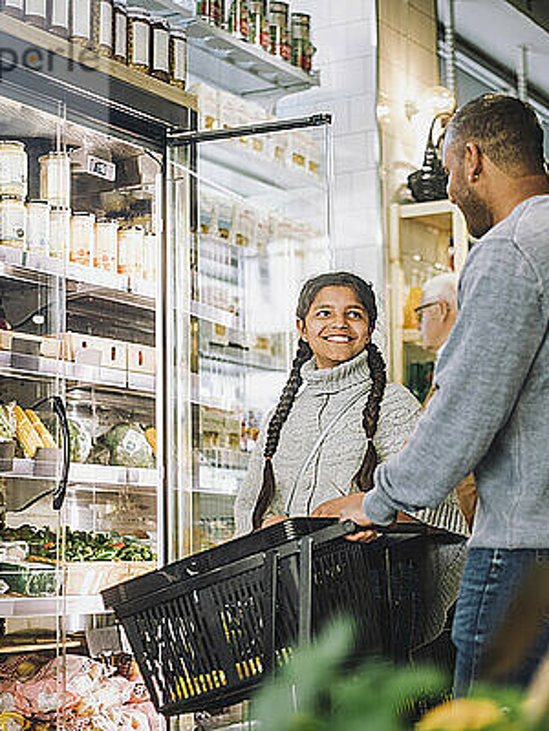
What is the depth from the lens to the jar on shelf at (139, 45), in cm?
433.2
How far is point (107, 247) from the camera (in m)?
4.242
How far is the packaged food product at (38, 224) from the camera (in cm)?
400.8
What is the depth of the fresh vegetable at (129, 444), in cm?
432.8
